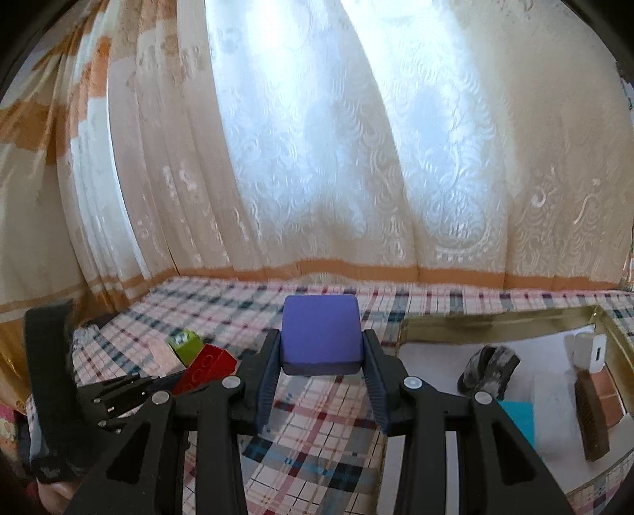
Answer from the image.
So how far away from us is the gold box at pixel column 495, row 316 in this picture, in cm? Return JSON.
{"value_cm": 20.8}
The purple block at pixel column 319, row 334 from the gold box at pixel column 495, row 316, distance, in cm? Return JSON.
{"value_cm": 21.2}
Is it more than 23 cm from the camera to the purple block at pixel column 319, row 334? Return JSON.
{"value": false}
Work out how far the point at column 328, row 126 is from the camera's viewpoint. Give it in cm. Return JSON.
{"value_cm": 30.5}
Calculate the distance from the point at column 328, row 126 to the point at column 198, row 323. Give it in cm. Return JSON.
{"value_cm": 37.8}
Depth of the point at column 447, row 305 from the viewer, in cm? Return JSON.
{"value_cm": 31.3}
